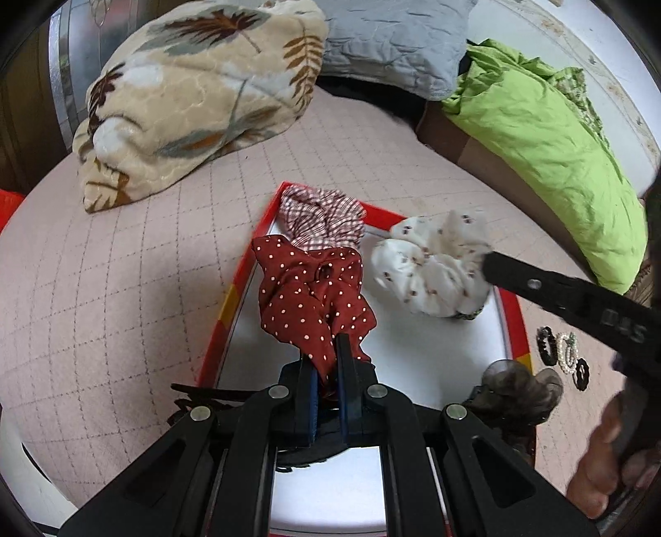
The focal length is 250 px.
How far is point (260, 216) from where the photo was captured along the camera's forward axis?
22.6 cm

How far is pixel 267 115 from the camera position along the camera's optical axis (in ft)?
0.87

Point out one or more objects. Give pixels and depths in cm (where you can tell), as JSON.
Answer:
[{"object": "red-rimmed white tray", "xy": [510, 305], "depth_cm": 22.7}, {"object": "dark red polka-dot scrunchie", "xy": [309, 289], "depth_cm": 12.8}, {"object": "red checked scrunchie", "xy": [322, 222], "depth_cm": 19.1}, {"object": "green blanket", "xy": [537, 136]}, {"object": "grey scrunchie", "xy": [512, 391], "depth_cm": 13.2}]

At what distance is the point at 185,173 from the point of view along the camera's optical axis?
0.739 feet

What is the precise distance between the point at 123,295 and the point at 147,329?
0.128ft

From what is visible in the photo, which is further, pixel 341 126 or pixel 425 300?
pixel 341 126

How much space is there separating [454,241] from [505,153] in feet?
1.24

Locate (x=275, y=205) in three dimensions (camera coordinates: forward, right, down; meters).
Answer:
(0.203, -0.044, -0.060)

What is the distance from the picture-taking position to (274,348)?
16.0 cm

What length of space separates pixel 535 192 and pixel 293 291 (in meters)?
0.57

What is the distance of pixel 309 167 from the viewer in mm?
289

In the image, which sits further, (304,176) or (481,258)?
(304,176)

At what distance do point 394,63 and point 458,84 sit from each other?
0.526 ft

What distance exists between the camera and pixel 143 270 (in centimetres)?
16.7

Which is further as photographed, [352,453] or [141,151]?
[141,151]

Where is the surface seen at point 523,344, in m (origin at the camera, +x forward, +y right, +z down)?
(0.193, 0.196, 0.068)

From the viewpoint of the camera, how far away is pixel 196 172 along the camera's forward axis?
24.2 centimetres

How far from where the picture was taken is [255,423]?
0.208ft
